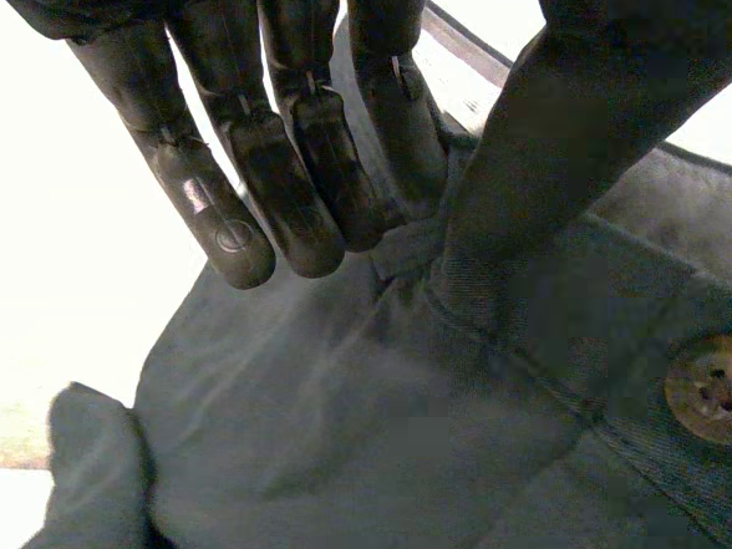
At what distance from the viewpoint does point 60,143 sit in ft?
1.376

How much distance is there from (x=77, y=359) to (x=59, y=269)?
0.084 m

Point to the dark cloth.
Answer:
[342,452]

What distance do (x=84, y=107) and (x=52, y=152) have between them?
0.154 feet

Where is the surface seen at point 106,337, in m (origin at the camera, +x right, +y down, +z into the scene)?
(-0.242, 0.059, 0.454)

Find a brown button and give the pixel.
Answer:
(717, 390)

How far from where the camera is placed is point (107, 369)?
0.456m

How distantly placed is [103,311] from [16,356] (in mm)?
77

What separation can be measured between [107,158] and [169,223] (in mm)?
76

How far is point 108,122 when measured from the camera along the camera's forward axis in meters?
0.435

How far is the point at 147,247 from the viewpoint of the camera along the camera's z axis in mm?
461

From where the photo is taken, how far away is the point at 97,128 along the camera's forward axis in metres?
0.431

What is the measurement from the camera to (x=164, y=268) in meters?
0.469

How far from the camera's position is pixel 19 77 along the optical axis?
0.399 m

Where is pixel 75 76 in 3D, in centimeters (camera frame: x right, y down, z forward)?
(-24.8, -16.9, 41.8)

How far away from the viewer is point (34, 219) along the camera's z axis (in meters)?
0.417
